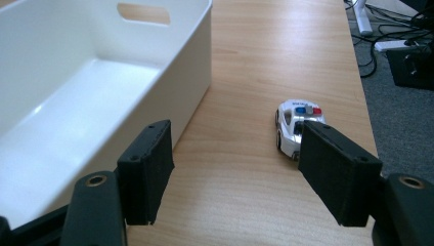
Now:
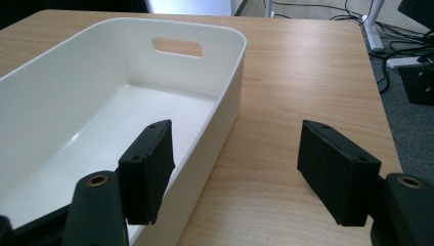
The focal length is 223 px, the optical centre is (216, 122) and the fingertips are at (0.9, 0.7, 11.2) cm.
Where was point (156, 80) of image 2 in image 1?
[124, 52]
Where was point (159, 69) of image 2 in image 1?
[126, 40]
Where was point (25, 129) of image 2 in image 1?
out of view
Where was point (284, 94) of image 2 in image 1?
[259, 66]
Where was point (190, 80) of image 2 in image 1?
[160, 52]
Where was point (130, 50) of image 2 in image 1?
[94, 19]
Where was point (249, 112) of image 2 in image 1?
[221, 84]
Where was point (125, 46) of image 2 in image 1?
[88, 15]
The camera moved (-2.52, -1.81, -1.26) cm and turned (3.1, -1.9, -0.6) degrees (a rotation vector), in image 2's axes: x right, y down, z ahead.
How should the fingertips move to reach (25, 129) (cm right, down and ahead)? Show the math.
In image 1: out of view, so can't triangulate
Depth ~ 23.2 cm
Right of the camera ~ -20.1 cm
Down from the camera ~ 0.7 cm
From the fingertips = (right, down, depth) - fingertips = (-20.1, 0.7, 23.2) - (0.9, 0.7, 11.2) = (-21.0, 0.0, 12.0) cm
Between the fingers? no
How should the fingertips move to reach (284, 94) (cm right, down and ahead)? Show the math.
In image 1: (259, 66)
Lens distortion: small
With the camera's turn undone = (259, 66) rotated by (-3.1, 1.9, 0.6) degrees = (267, 79)
Disparity in x = 267 - 284 = -17 px
Pixels from centre = 267 - 216 = 51 px
Depth = (focal length * move right - pixels from centre * move ahead) / disparity = (223 * (-2.52) - 51 * (-1.26)) / (-17) = (-561.96 - (-64.26)) / (-17) = -497.7 / (-17) = 29.3 cm
Right of the camera = (x - centre x) * depth / focal length = (284 - 216) * 29.3 / 223 = 8.9 cm
Down from the camera = (y - centre y) * depth / focal length = (94 - 122) * 29.3 / 223 = -3.7 cm
From the fingertips = (right, down, depth) - fingertips = (8.9, -3.7, 29.3) - (0.9, 0.7, 11.2) = (8.0, -4.4, 18.1) cm
Between the fingers? no
